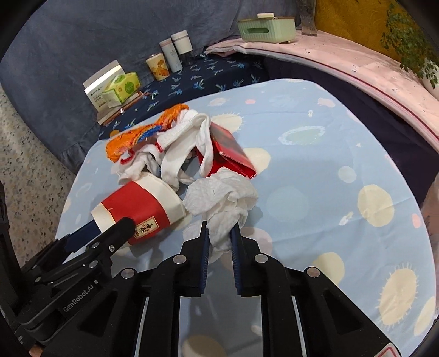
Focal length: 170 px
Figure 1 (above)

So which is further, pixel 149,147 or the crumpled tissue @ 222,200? Pixel 149,147.
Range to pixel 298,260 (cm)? 12.7 cm.
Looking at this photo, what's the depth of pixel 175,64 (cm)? 66.7 cm.
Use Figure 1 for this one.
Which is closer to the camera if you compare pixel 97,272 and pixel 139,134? Pixel 97,272.
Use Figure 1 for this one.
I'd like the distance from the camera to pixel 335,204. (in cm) 14.3 cm.
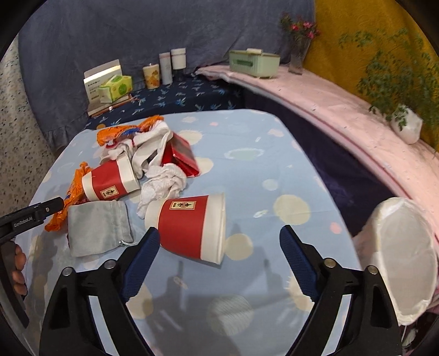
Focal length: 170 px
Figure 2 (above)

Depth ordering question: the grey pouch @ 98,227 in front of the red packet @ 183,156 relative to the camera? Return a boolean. True
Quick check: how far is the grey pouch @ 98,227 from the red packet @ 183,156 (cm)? 16.1 cm.
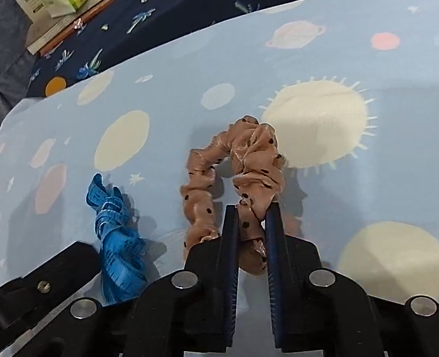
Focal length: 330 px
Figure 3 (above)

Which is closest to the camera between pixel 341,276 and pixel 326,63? Pixel 341,276.
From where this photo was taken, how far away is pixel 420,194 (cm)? 12.8 cm.
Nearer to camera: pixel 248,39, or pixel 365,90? Pixel 365,90.
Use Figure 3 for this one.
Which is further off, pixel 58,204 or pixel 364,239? Pixel 58,204.
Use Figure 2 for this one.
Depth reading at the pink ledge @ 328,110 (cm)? 37.3 cm.
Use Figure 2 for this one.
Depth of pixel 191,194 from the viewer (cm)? 23.6 cm.
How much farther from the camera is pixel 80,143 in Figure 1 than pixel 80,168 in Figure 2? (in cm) 32.7 cm.
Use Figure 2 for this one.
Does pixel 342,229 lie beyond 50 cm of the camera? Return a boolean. False
